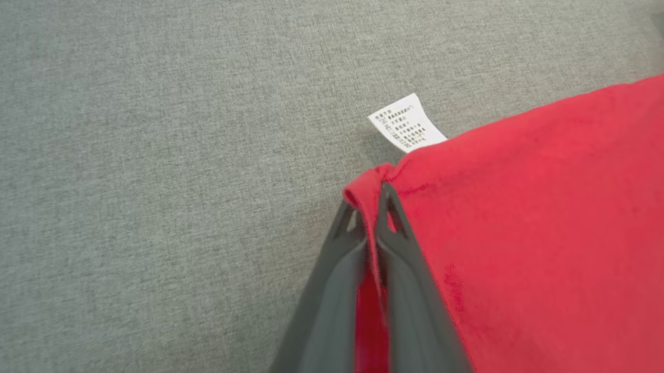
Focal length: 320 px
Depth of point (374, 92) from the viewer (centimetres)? Looks like 16.4 cm.
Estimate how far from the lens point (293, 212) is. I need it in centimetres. Somewhere near 14.4 cm.
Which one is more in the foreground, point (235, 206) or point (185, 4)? Point (235, 206) is nearer the lens.
